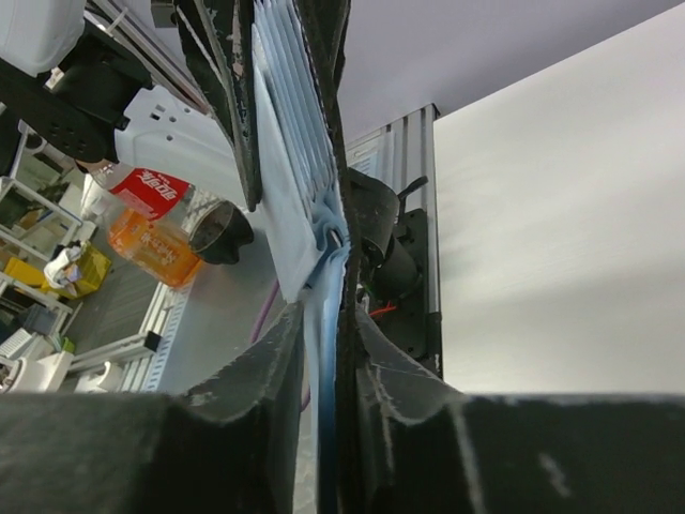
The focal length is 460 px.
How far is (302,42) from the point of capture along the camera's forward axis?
0.11m

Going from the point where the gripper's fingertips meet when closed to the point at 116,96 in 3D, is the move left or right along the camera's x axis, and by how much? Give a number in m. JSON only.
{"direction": "left", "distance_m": 0.184}

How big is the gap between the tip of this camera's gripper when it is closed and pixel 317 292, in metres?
0.03

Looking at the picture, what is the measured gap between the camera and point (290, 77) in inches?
4.47

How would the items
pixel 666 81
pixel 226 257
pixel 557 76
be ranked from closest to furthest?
pixel 666 81
pixel 557 76
pixel 226 257

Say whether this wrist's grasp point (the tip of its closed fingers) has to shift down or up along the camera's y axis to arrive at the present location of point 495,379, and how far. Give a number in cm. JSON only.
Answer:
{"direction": "down", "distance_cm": 8.9}

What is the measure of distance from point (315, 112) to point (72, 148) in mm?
364

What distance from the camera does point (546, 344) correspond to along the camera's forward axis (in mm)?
396

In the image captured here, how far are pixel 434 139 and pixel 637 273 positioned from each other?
0.33 m

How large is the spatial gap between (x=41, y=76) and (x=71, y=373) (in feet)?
2.31

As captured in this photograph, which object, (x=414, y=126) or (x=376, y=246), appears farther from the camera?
(x=414, y=126)

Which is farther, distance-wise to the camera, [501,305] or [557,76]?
[557,76]

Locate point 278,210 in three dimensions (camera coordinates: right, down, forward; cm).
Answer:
(-1.8, -1.3, 13.2)

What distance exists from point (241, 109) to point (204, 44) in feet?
0.13

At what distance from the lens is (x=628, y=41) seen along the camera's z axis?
1.754ft

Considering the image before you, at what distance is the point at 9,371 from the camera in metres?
0.83

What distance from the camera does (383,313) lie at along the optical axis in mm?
506

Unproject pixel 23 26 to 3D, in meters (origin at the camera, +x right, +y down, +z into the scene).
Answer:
(-0.221, -0.160, 0.311)

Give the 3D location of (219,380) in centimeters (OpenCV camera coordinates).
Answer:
(-2.3, 2.3, 8.5)

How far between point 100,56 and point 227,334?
403 millimetres

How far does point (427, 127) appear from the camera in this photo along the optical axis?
666 millimetres

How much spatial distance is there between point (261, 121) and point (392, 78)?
59.6 cm

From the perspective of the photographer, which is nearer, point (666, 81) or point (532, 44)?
point (666, 81)

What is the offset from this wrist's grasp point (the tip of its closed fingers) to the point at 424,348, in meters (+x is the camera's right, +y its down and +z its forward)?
(0.086, 0.072, 0.304)

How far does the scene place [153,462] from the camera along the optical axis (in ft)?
0.10

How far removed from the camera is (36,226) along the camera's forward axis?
161.32 inches

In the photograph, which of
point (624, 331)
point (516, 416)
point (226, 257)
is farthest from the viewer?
point (226, 257)
